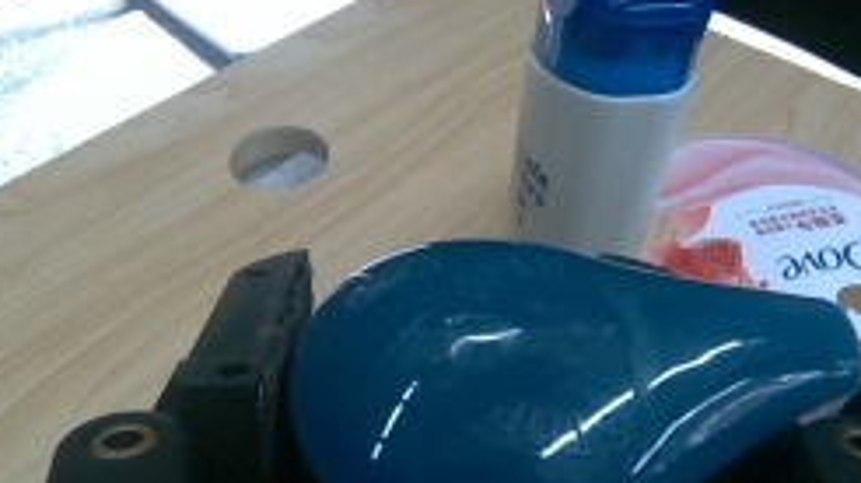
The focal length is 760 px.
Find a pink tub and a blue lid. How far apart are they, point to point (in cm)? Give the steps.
Pink tub: at (799, 243), depth ~ 23.4 cm
Blue lid: at (628, 15), depth ~ 15.0 cm
Difference across the image ~ 9.0 cm
Depth difference = 23.4 - 15.0 = 8.4 cm
Total distance = sqrt(difference across the image**2 + depth difference**2) = sqrt(9.0**2 + 8.4**2) = 12.3 cm
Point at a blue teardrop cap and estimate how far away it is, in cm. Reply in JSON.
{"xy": [551, 397], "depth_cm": 7.0}
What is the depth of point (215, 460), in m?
0.077
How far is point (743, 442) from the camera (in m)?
0.074
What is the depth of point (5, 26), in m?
1.626
